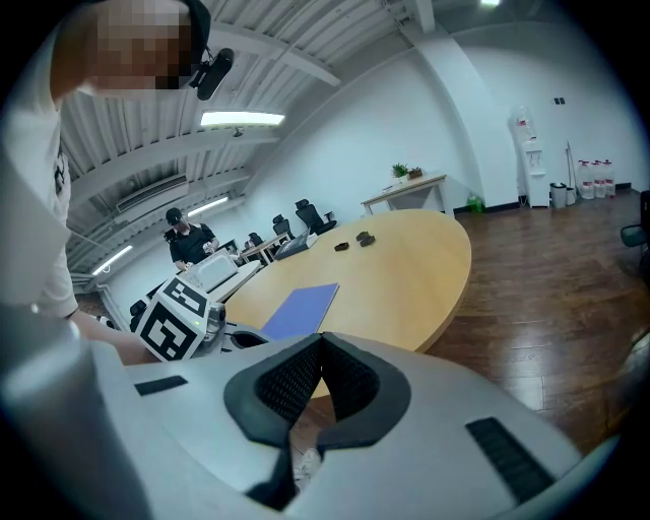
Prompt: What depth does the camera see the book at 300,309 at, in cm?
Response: 34.4 centimetres.

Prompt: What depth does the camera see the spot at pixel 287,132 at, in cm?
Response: 265.8 centimetres.

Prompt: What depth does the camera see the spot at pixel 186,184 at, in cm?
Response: 229.4 centimetres.

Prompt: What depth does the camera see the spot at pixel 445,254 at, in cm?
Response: 26.9 centimetres.

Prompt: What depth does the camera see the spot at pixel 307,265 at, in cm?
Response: 60.9 centimetres.

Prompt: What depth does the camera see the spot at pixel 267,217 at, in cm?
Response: 467.8 centimetres.

